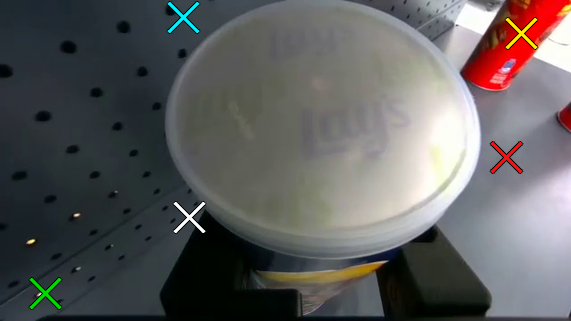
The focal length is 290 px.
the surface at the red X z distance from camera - 33.8 centimetres
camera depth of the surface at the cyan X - 17.4 centimetres
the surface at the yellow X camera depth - 34.2 centimetres
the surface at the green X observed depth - 21.7 centimetres
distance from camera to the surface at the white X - 28.5 centimetres
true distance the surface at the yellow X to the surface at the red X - 14.8 centimetres
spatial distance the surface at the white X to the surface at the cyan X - 18.2 centimetres
